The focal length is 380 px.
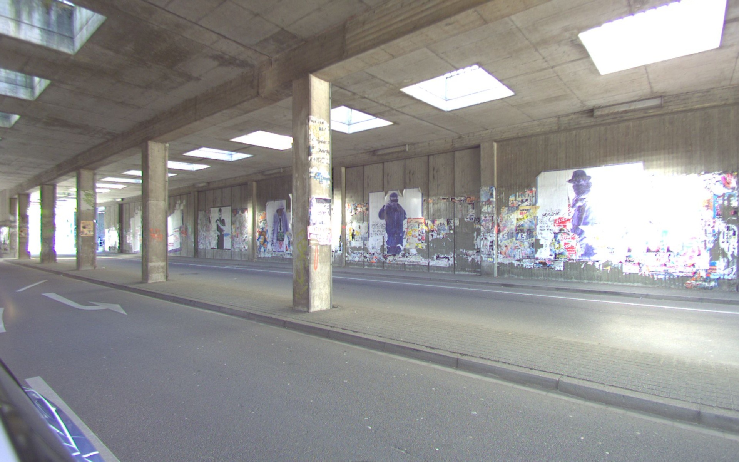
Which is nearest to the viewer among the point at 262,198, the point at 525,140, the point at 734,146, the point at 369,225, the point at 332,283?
the point at 332,283

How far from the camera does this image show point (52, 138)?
13209 mm

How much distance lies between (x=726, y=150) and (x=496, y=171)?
5.63 meters

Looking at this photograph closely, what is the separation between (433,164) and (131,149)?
1031 centimetres

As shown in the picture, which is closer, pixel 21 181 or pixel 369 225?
pixel 369 225

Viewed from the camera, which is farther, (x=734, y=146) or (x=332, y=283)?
(x=734, y=146)

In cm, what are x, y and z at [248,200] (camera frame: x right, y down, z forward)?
(-671, -167, 2229)

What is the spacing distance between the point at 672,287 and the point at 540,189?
4219 mm

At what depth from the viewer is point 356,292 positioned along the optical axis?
9.94 metres

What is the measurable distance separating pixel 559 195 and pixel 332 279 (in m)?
8.31

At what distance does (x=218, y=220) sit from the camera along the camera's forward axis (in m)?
25.0

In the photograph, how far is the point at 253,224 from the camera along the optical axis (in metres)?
22.1

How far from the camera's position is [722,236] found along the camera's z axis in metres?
9.36

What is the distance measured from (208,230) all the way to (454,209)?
1815 centimetres

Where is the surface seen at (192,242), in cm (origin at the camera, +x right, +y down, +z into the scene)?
(-1193, 87, 2672)

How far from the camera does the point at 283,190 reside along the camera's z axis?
20.5 metres

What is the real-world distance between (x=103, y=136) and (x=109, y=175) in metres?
9.53

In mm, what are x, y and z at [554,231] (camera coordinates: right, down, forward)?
(5872, 55, 11820)

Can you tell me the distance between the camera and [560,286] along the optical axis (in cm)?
1076

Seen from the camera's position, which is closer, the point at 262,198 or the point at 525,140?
the point at 525,140

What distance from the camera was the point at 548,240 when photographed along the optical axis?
11.9 metres

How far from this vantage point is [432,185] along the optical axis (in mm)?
14628

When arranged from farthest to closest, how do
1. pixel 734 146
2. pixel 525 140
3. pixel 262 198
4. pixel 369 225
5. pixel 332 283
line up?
1. pixel 262 198
2. pixel 369 225
3. pixel 525 140
4. pixel 734 146
5. pixel 332 283
